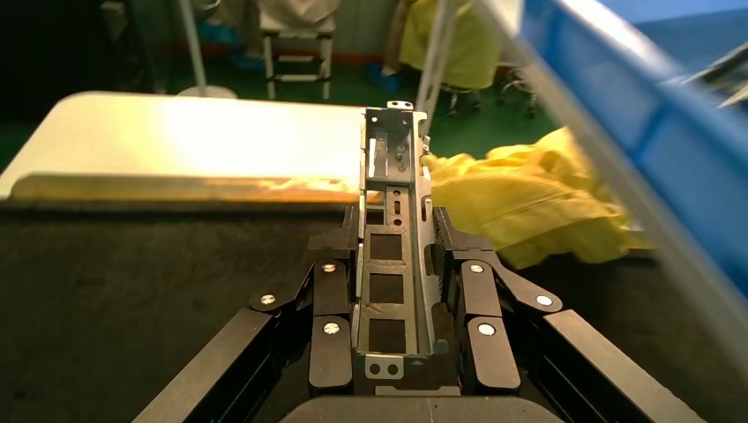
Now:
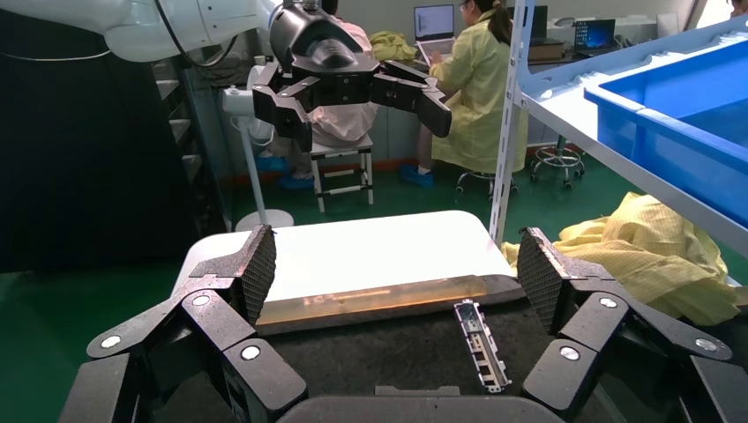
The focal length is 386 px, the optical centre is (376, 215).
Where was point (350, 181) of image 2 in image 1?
[307, 69]
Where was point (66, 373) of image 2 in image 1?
out of view
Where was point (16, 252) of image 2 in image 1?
out of view
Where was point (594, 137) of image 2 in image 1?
[518, 28]
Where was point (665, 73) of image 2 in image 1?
out of view
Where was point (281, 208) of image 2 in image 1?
[228, 87]
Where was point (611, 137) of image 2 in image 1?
[532, 28]
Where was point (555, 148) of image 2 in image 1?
hidden
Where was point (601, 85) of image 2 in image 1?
out of view
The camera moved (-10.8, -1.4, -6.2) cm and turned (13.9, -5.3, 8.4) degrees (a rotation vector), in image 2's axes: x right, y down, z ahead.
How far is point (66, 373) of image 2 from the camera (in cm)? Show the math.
Match in image 1: out of view, so can't triangulate
Estimated depth ≈ 151.4 cm
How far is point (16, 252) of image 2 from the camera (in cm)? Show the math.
Match in image 1: out of view, so can't triangulate
Estimated depth ≈ 183.9 cm
